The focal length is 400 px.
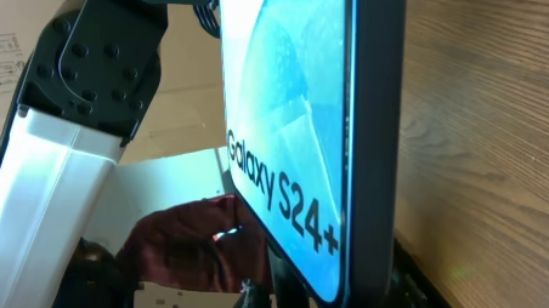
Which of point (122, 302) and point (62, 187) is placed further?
point (122, 302)

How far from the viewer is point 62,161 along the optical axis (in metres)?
0.23

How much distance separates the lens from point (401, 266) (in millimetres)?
507

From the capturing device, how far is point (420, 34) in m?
0.39

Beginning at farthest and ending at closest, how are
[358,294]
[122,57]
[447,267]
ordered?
[447,267] > [122,57] > [358,294]

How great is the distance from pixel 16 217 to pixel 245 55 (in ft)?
0.74

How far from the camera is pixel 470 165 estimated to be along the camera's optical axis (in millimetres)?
345

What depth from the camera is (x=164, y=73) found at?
0.87 meters

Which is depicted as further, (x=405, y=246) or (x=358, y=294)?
(x=405, y=246)

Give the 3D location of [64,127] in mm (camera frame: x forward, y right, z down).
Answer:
(219, -111, -14)

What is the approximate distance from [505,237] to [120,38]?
321 mm

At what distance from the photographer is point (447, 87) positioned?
358 mm

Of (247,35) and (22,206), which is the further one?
(22,206)

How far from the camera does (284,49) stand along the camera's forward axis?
0.07 metres

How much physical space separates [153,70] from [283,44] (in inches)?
6.27

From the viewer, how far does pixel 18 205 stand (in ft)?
0.80

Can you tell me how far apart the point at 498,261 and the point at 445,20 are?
22.1cm

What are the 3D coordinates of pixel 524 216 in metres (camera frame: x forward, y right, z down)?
(0.291, 0.196, 0.049)

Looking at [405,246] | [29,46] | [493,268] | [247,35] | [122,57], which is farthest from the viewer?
[29,46]

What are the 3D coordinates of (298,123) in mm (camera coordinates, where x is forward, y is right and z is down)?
(64, 4, -5)

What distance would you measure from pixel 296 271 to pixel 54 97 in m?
0.18

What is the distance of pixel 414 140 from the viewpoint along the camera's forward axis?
43.9 centimetres

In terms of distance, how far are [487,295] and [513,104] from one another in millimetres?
192
